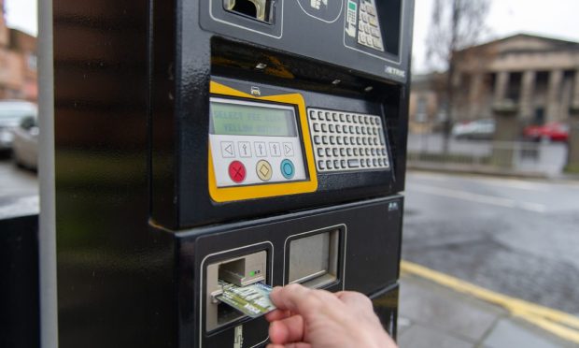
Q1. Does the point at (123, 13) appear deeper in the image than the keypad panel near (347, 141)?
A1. no

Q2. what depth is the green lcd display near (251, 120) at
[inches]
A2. 31.0 inches

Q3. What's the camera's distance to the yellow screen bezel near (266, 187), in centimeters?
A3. 77.0 centimeters

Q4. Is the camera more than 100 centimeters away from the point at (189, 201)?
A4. no

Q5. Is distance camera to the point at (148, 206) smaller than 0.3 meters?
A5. no

